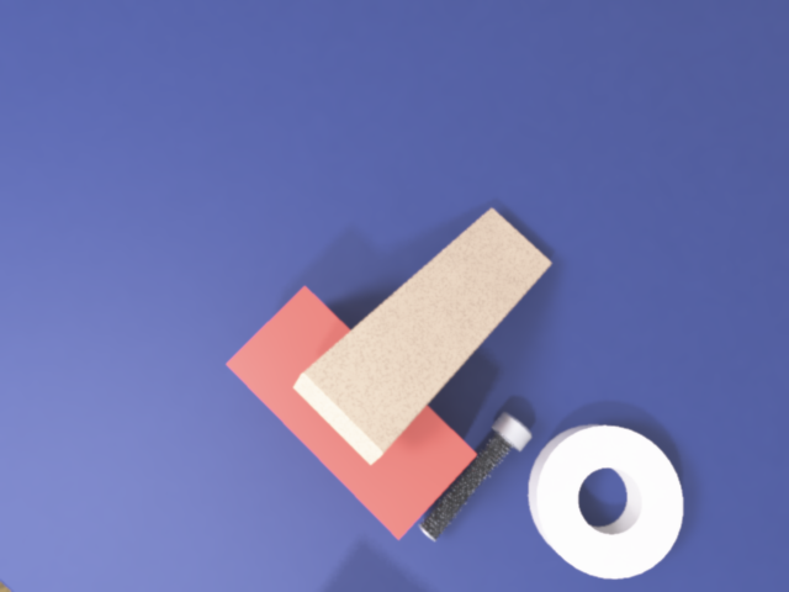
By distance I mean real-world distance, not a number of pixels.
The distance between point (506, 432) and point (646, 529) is 0.081 m.
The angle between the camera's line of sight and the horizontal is 80°.
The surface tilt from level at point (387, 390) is 31°.
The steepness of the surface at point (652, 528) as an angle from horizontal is 0°.
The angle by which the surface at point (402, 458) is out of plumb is 90°.
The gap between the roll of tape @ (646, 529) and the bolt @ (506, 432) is 0.011 m.
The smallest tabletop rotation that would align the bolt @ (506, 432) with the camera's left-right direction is 49°.
